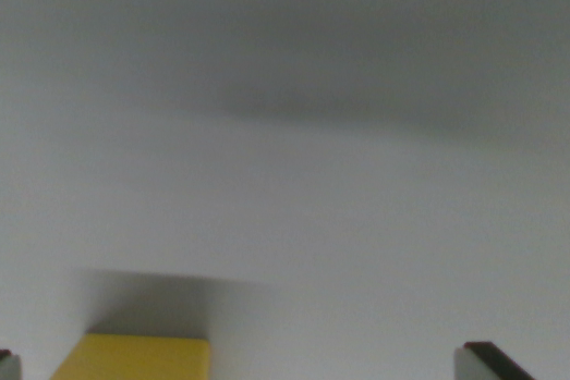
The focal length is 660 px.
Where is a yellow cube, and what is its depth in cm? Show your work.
Location: (101, 357)
Edge pixels: (68, 357), (208, 357)
Size in pixels = 208 − 68 = 140 px
True size ≈ 4.4 cm
Depth = focal length × true size / size in pixels = 660 × 4.4 / 140 = 20.7 cm
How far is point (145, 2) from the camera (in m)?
0.23
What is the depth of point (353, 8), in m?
0.23
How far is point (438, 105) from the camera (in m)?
0.23
